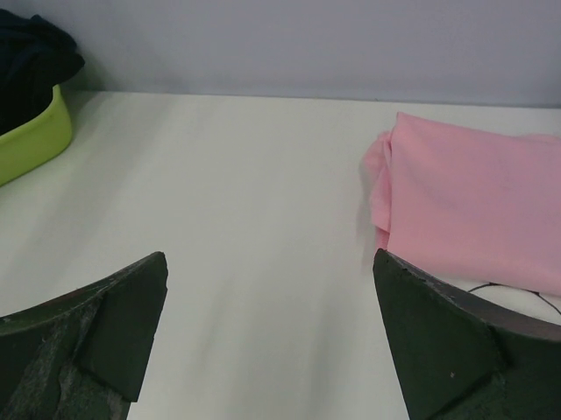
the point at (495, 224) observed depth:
31.2 cm
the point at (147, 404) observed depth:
31.7 cm
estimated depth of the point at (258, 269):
38.5 cm
